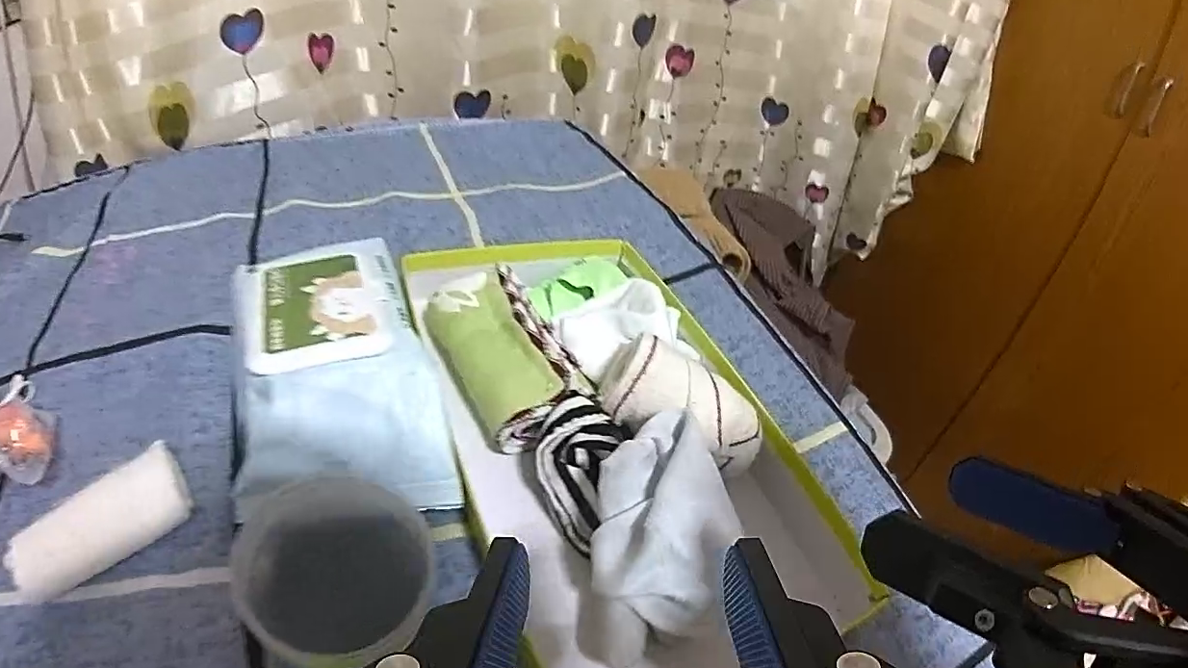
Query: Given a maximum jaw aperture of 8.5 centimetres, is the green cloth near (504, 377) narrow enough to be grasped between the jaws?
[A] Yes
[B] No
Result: [A]
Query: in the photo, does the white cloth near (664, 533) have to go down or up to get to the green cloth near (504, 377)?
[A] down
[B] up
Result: [B]
